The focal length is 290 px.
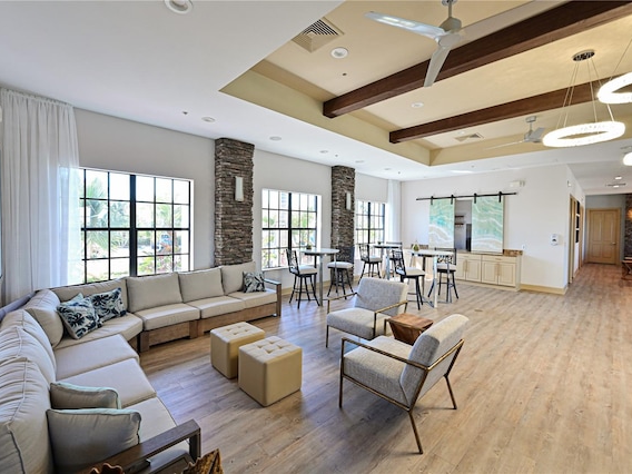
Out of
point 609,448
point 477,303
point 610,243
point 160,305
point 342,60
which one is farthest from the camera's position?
point 610,243

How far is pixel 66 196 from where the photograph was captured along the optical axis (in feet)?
12.2

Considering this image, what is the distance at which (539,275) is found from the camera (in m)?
7.08

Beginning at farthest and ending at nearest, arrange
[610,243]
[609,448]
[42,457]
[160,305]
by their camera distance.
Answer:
[610,243] > [160,305] > [609,448] > [42,457]

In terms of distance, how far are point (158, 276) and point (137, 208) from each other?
3.88 ft

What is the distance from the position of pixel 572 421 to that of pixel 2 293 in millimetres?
5771

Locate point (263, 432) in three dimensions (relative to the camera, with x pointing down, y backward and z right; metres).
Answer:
(1.49, -2.25, -0.40)

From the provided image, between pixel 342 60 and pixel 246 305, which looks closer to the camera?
pixel 342 60

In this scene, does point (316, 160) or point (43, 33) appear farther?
point (316, 160)

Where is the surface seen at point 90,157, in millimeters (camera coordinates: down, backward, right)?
(-1081, -4020, -3056)

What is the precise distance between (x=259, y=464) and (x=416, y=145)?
6.60 metres

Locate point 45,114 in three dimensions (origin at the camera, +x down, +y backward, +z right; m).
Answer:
(-1.47, -3.55, -3.24)

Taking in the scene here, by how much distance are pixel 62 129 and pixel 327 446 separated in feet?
15.0

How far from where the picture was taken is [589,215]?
41.1 ft

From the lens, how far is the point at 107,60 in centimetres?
266

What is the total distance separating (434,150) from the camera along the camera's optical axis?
7.18m

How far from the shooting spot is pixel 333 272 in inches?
289

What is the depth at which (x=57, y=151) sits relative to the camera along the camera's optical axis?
12.0ft

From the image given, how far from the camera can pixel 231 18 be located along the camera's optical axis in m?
2.10

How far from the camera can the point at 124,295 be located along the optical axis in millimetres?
3872

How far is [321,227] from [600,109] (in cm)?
534

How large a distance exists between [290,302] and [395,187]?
220 inches
